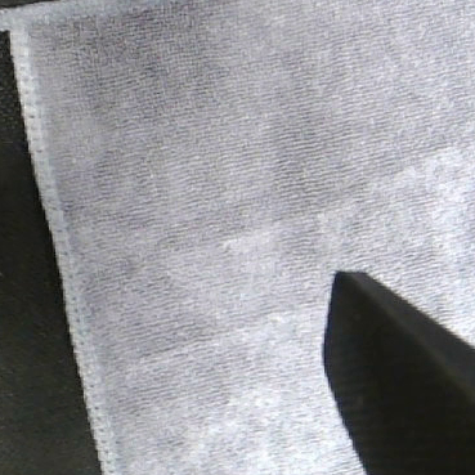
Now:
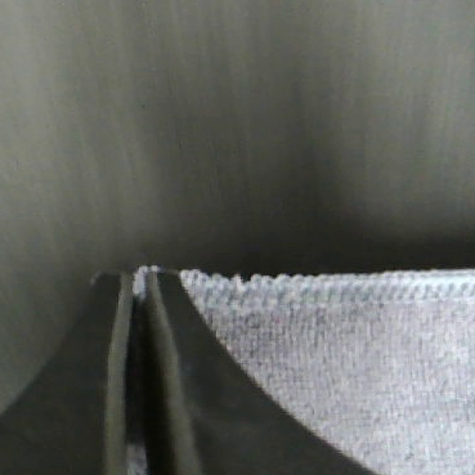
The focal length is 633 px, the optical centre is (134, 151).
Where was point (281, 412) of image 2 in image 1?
on the gripper
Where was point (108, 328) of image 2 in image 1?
on the gripper
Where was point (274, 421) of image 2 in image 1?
on the gripper
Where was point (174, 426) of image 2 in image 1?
on the gripper
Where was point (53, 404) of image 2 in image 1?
on the gripper
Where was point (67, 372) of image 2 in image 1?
on the gripper
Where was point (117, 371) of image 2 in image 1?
on the gripper
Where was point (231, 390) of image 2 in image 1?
on the gripper
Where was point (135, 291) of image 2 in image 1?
on the gripper
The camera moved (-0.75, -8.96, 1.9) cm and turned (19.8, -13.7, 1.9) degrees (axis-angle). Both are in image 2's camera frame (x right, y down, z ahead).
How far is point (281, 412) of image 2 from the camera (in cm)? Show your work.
Match in image 1: it moves with the camera, so can't triangulate
Depth by eye ≈ 7.2 cm
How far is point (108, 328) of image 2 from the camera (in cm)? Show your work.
Match in image 1: it moves with the camera, so can't triangulate
Depth by eye ≈ 9.4 cm
